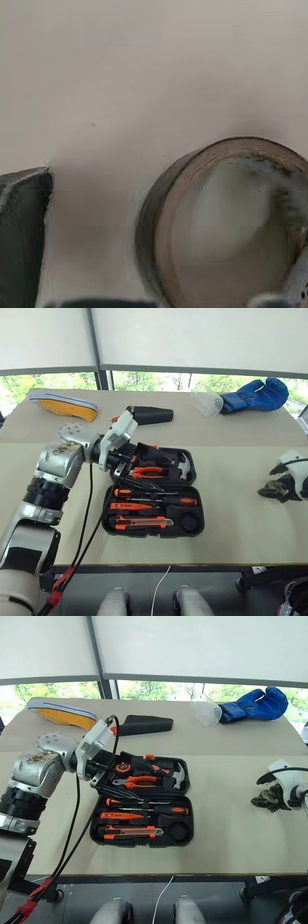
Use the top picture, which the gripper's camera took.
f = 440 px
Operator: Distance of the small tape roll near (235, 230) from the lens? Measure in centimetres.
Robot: Depth: 11 cm.
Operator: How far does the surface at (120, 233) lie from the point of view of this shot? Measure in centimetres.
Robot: Estimated at 11 cm.
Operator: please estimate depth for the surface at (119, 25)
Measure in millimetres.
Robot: 109 mm from the camera.
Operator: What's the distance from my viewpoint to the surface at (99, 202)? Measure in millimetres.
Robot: 106 mm from the camera.
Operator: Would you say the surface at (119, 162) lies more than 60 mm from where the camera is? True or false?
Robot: true
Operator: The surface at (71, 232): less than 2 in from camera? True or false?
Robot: false
